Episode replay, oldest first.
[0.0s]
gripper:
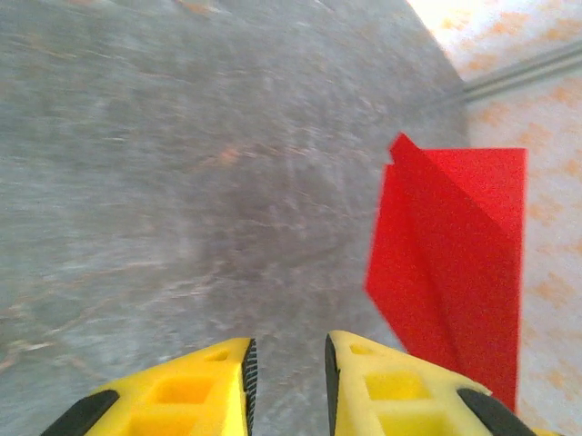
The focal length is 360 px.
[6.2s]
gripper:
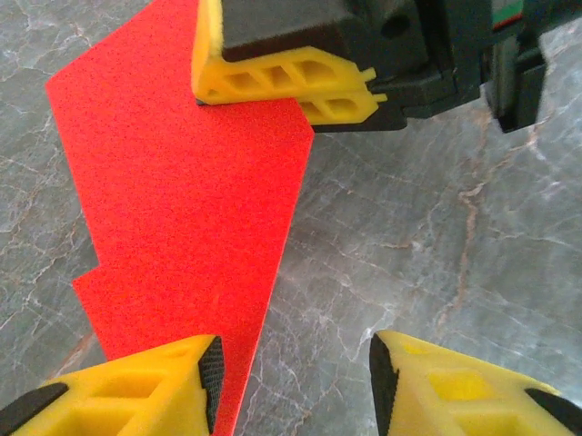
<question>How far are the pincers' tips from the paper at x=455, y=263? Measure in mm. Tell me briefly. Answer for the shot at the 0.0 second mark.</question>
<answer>It's 147 mm.</answer>
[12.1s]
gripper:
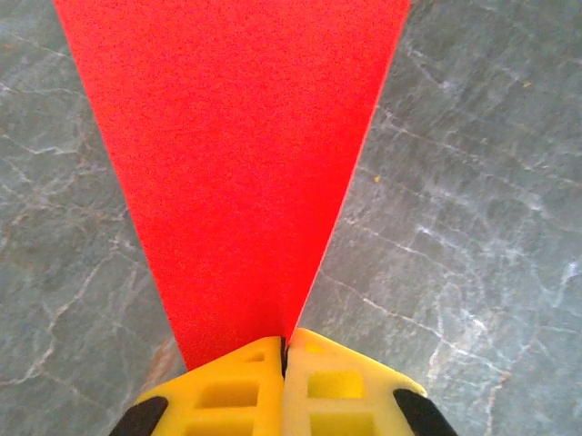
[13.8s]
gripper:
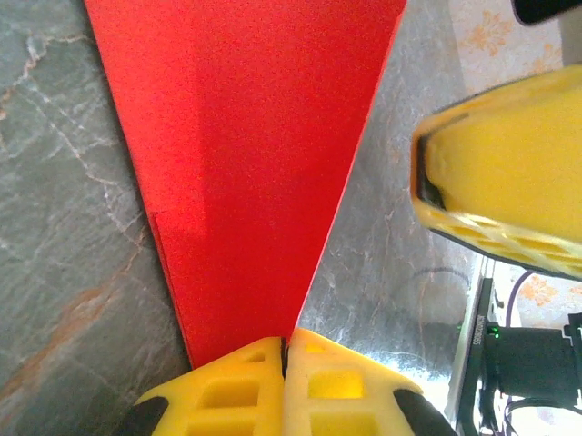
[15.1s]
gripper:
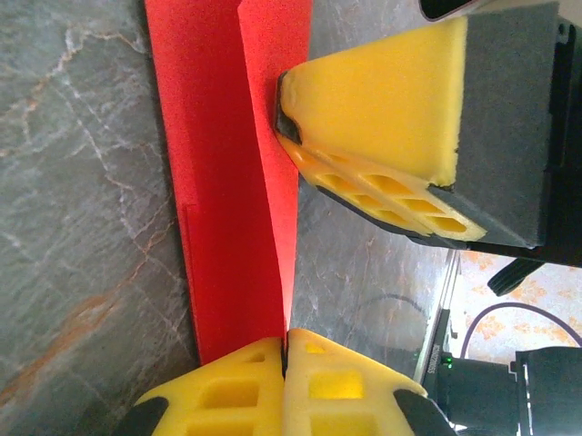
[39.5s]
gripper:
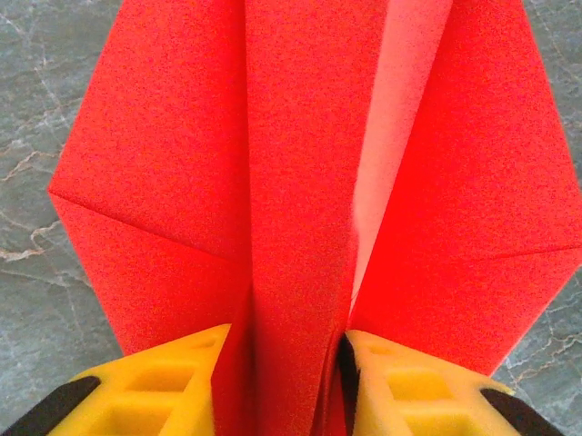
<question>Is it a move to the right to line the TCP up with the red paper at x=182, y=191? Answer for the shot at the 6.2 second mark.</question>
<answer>No</answer>
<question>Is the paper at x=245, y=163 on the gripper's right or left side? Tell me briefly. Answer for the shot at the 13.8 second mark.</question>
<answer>That's left.</answer>
